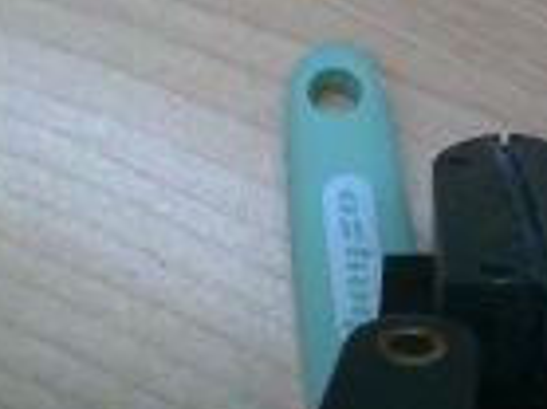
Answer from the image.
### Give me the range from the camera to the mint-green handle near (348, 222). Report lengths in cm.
12.1

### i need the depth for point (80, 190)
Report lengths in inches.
5.3

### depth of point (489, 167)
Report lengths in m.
0.099

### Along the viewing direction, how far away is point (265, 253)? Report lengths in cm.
12.9

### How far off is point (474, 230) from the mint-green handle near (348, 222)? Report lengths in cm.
3.7

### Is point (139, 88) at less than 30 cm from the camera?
Yes.

